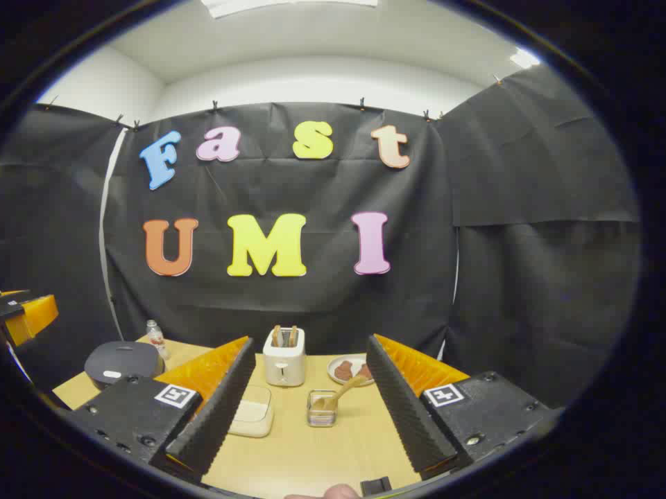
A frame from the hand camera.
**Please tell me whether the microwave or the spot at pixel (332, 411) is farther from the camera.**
I can't see the microwave here.

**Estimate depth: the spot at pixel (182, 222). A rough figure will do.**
From the viewpoint of this photo, the spot at pixel (182, 222) is 850 mm away.

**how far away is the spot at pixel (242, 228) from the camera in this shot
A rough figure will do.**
From the lens, the spot at pixel (242, 228) is about 936 mm away.

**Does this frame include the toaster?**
yes

